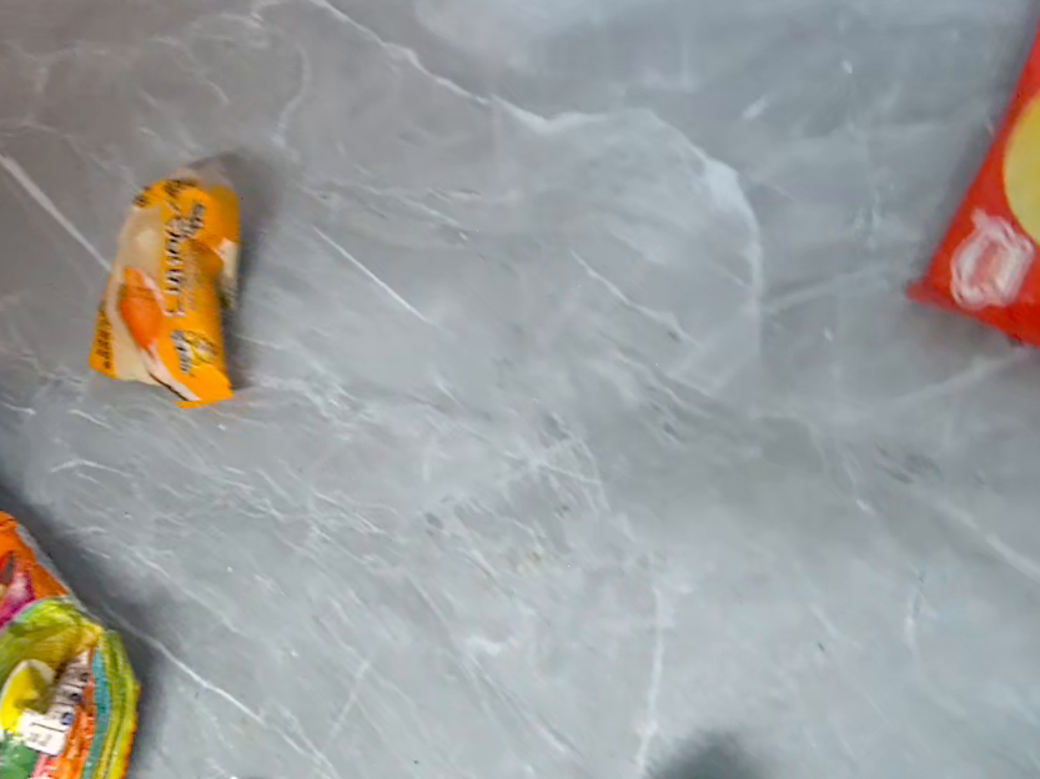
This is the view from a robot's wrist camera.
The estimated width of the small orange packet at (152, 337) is 2 inches.
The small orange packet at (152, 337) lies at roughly 12 inches from the camera.
